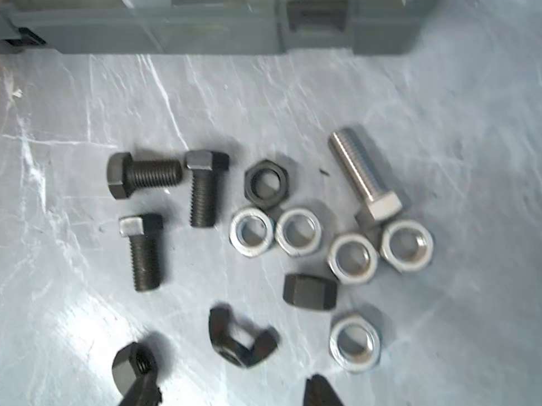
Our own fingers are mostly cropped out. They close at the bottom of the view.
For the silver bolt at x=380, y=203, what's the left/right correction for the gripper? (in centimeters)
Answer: 7.3 cm right
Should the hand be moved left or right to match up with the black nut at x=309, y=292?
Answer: Right
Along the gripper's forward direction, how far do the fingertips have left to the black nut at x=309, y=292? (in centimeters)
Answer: 7.5 cm
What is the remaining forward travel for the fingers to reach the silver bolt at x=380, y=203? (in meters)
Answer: 0.090 m
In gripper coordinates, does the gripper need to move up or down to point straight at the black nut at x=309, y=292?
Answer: Down
